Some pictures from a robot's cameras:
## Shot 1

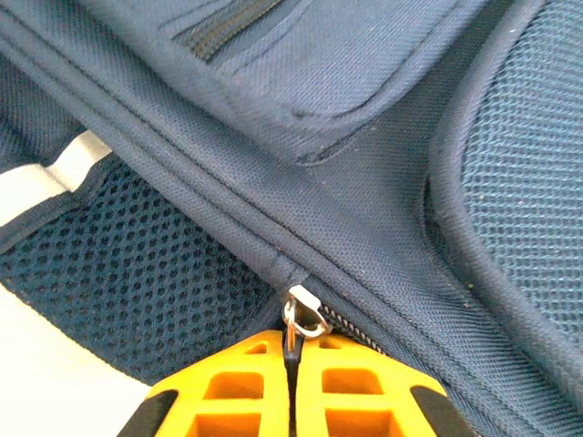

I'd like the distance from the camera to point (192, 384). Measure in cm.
6.6 centimeters

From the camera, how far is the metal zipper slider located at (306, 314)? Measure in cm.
8.3 centimeters

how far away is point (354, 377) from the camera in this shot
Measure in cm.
7.2 centimeters

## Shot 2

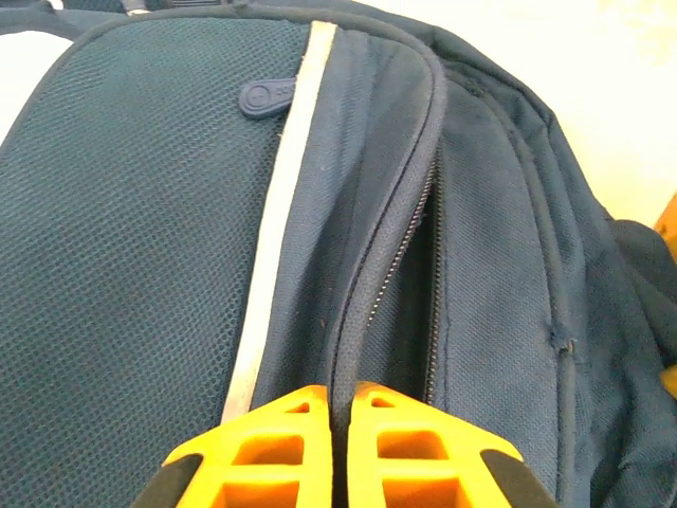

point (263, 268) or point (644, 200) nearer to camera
point (263, 268)

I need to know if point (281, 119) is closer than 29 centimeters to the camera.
yes

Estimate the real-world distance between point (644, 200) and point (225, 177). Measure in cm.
21.6 centimeters

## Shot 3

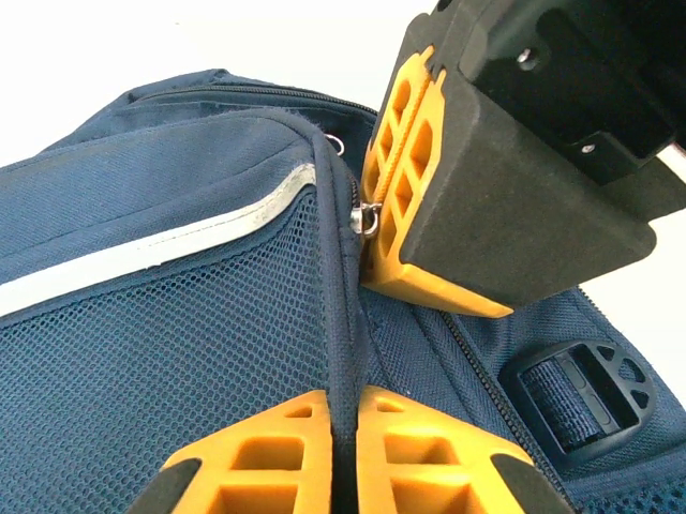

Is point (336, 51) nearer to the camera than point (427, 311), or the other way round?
point (427, 311)

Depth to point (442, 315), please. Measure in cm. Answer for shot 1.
8.0 centimeters

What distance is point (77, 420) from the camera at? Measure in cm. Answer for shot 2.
9.5 centimeters

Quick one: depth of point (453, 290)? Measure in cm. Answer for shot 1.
8.6 centimeters

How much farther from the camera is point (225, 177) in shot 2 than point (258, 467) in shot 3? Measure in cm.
3.8 centimeters

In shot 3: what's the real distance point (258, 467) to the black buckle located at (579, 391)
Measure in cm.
9.8 centimeters

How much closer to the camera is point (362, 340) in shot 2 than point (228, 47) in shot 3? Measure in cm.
24.9 centimeters

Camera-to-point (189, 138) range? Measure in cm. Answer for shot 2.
11.3 centimeters

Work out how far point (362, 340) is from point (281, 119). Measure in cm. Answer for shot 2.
6.8 centimeters

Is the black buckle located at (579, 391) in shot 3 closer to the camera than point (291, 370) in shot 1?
no

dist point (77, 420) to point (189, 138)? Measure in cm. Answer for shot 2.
7.6 centimeters

